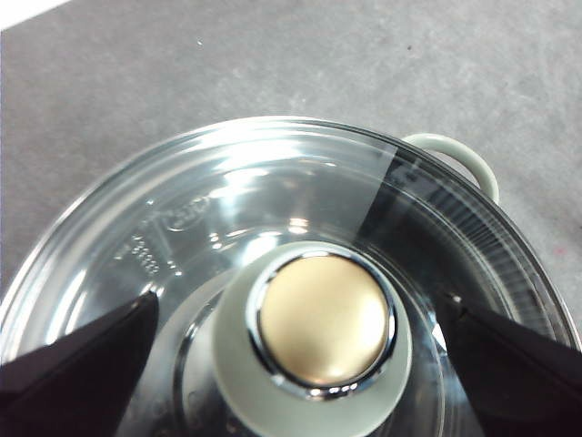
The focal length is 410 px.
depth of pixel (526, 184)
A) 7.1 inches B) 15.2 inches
B
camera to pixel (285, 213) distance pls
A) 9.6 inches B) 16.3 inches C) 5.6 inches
A
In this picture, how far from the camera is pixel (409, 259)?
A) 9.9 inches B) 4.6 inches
A
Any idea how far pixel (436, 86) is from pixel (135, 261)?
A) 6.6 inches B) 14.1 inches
B
